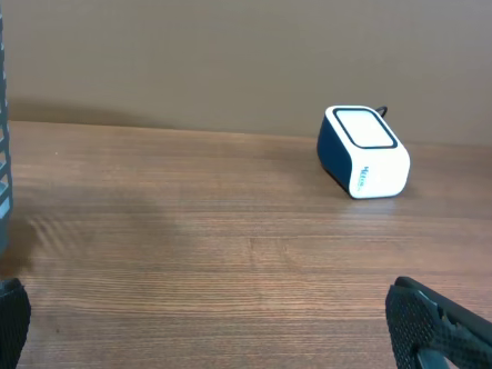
**Question:** Which vertical rule-of-thirds line is the white barcode scanner farther from: right or left?
Options: right | left
**Answer:** left

**Question:** When listing objects in order starting from the image's right edge, does the white barcode scanner come before or after the gripper?
Options: after | before
**Answer:** before

